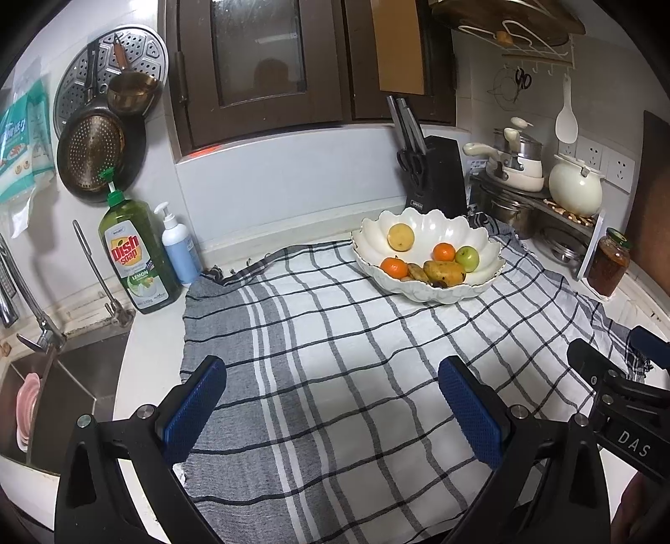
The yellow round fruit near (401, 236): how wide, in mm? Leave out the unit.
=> 56
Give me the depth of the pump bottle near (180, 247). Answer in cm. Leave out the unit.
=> 43.6
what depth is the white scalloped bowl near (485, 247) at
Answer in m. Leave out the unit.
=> 0.444
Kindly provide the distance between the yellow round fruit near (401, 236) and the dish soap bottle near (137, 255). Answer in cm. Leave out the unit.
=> 50.9
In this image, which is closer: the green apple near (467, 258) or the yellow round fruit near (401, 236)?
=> green apple
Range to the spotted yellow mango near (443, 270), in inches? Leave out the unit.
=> 15.9
